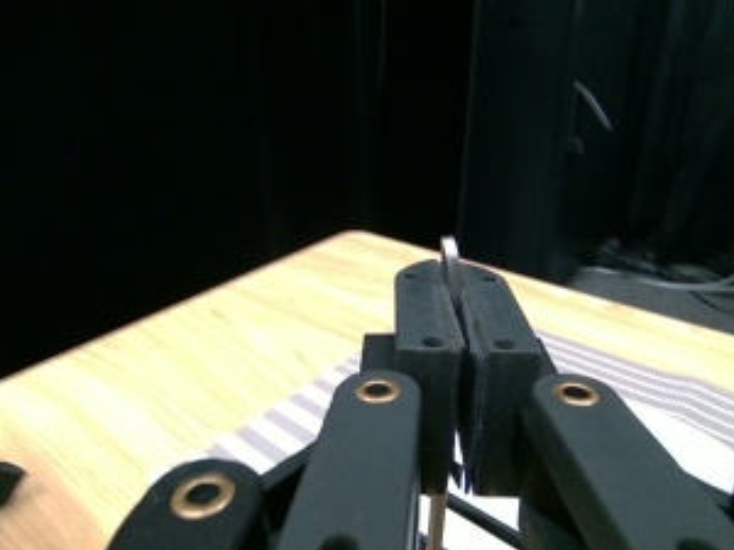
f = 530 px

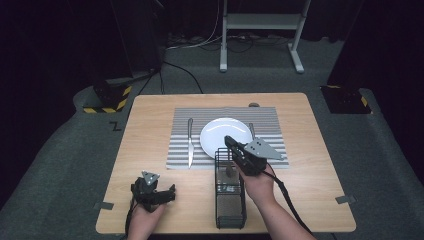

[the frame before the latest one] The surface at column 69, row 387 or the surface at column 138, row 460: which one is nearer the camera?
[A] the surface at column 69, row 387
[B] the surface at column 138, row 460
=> [B]
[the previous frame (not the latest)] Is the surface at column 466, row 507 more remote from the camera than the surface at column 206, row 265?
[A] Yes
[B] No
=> [B]
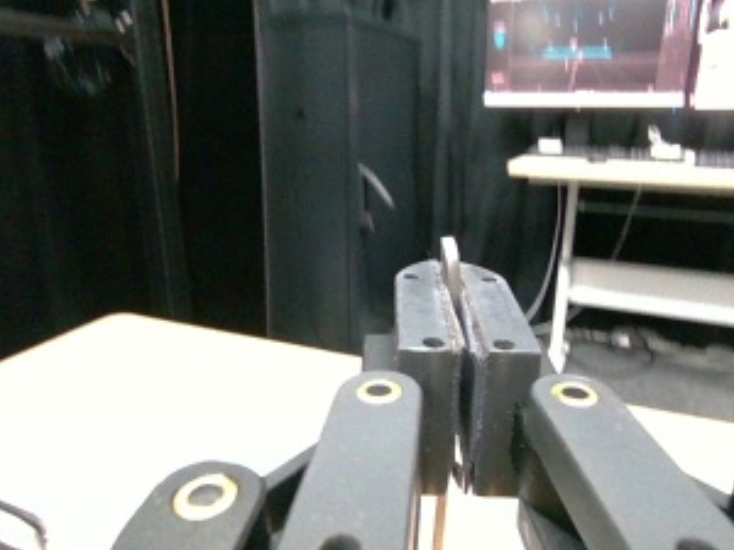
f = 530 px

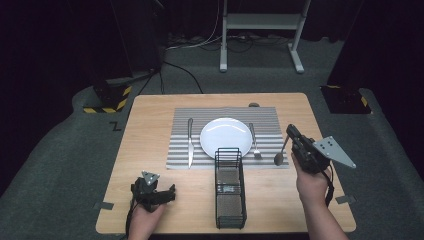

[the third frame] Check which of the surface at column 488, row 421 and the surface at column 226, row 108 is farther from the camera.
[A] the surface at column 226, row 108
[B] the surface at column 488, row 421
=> [A]
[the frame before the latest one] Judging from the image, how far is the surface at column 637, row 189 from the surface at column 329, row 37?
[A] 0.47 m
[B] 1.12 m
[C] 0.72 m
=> [B]
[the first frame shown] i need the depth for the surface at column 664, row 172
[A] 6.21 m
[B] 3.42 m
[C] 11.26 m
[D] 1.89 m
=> [D]
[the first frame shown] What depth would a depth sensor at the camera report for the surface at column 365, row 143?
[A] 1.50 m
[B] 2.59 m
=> [A]
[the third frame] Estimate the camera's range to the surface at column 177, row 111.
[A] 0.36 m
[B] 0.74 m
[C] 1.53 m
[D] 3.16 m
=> [C]
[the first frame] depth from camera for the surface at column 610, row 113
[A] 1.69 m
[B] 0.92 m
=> [A]
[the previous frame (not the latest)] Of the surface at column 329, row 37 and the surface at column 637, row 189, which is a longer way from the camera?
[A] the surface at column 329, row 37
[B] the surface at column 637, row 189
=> [B]
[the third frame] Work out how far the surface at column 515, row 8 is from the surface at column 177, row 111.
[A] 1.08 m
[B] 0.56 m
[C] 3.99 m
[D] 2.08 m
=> [A]
